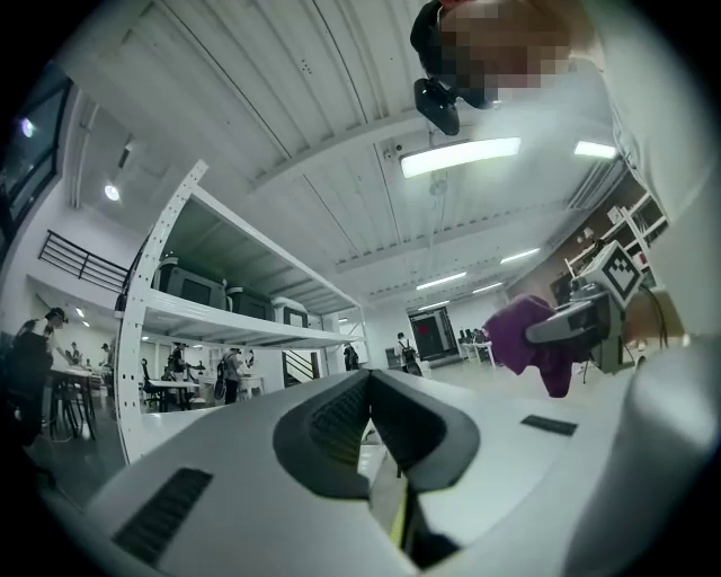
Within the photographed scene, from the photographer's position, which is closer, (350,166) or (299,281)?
(299,281)

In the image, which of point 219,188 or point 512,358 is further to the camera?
point 219,188

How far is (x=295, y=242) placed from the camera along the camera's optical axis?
6.919 ft

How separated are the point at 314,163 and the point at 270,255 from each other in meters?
0.91

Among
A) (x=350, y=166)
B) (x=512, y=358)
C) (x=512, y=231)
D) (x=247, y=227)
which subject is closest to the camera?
(x=512, y=358)

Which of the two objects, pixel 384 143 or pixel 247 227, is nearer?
pixel 247 227

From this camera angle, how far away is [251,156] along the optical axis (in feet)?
3.69

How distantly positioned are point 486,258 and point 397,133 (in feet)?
14.07

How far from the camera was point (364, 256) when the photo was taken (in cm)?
300.6

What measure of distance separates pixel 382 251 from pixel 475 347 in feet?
14.90

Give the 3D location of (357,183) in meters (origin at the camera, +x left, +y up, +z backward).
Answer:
(0.060, 1.133, -1.662)

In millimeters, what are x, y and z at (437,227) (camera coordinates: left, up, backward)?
(-1225, 1007, -2583)

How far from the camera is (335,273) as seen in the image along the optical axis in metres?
3.01

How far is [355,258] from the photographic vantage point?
9.965ft

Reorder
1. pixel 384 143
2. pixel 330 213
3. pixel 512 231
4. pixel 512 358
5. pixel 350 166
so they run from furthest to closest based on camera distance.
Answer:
pixel 512 231 → pixel 330 213 → pixel 350 166 → pixel 384 143 → pixel 512 358

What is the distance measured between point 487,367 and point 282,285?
17.511 feet

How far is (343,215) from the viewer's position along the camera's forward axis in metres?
2.07

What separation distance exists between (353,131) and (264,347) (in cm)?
190.0

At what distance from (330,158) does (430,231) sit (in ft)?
5.97

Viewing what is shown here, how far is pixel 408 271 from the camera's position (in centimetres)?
389.4

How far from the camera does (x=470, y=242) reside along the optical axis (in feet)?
10.36

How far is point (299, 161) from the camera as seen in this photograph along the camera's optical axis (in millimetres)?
1171

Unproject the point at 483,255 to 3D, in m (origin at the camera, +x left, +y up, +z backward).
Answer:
(-3.097, 0.845, -3.800)
